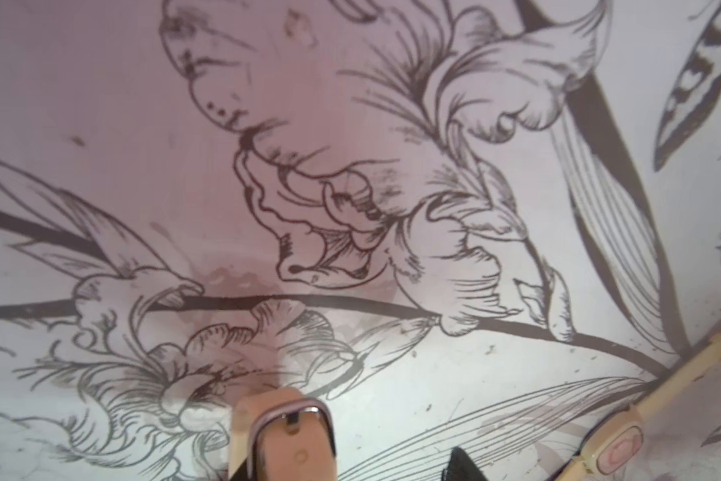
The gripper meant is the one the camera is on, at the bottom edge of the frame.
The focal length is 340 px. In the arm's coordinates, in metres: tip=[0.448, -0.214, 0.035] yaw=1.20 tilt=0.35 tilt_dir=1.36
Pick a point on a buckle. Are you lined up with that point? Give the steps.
Buckle: at (289, 415)
Spot straight below the gripper: (340, 410)
Error right in the image ≈ -0.018 m
Error up in the image ≈ 0.020 m
Image right, in the arm's axes = (cos(yaw), sin(yaw)) = (cos(1.20), sin(1.20)) = (0.362, 0.932)
Image up, in the arm's axes = (-sin(yaw), cos(yaw)) = (-0.932, 0.362)
Move = error right * image right + error up * image up = -0.018 * (0.362, 0.932) + 0.020 * (-0.932, 0.362) = (-0.025, -0.010) m
Target = tip + move = (0.448, -0.214) + (-0.025, -0.010) = (0.423, -0.224) m
Distance to move = sqrt((-0.025)^2 + (-0.010)^2) = 0.027 m
Lined up (within 0.02 m)? 0.027 >= 0.02, so no
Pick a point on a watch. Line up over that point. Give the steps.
Watch: at (294, 476)
Spot straight below the gripper: (340, 410)
Error right in the image ≈ -0.019 m
Error up in the image ≈ 0.010 m (as if seen from straight overhead; perspective puts the point's pixel below the landing spot)
Image right, in the arm's axes = (cos(yaw), sin(yaw)) = (cos(1.20), sin(1.20)) = (0.362, 0.932)
Image up, in the arm's axes = (-sin(yaw), cos(yaw)) = (-0.932, 0.362)
Move = error right * image right + error up * image up = -0.019 * (0.362, 0.932) + 0.010 * (-0.932, 0.362) = (-0.016, -0.014) m
Target = tip + move = (0.448, -0.214) + (-0.016, -0.014) = (0.432, -0.228) m
Distance to move = sqrt((-0.016)^2 + (-0.014)^2) = 0.021 m
Lined up already (within 0.02 m)? 0.021 >= 0.02, so no
